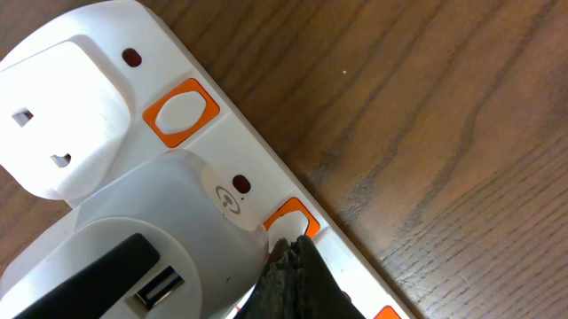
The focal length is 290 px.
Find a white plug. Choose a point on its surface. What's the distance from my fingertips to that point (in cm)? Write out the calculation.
Where the fingertips would meet: pixel (280, 263), depth ≈ 9.5 cm
White plug: pixel (64, 106), depth ≈ 9.1 cm
Forward = object depth − fingertip depth = 9.1 − 9.5 = -0.4 cm
Right of the fingertips ≈ -6.9 cm
Down from the fingertips ≈ -5.1 cm
Total distance = √(forward² + right² + down²) = √((-0.4)² + (-6.9)² + (-5.1)²) = 8.6 cm
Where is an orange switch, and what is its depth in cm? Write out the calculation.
Position in the image: (186, 107)
Opposite edges: (155, 132), (206, 93)
Apparent size = √((206 − 155)² + (132 − 93)²) = 64 px
Actual size ≈ 2.2 cm
Depth = focal length × actual size ÷ apparent size = 290 × 2.2 ÷ 64 = 10.0 cm
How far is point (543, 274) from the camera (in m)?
0.122
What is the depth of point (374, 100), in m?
0.116
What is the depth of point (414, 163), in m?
0.118
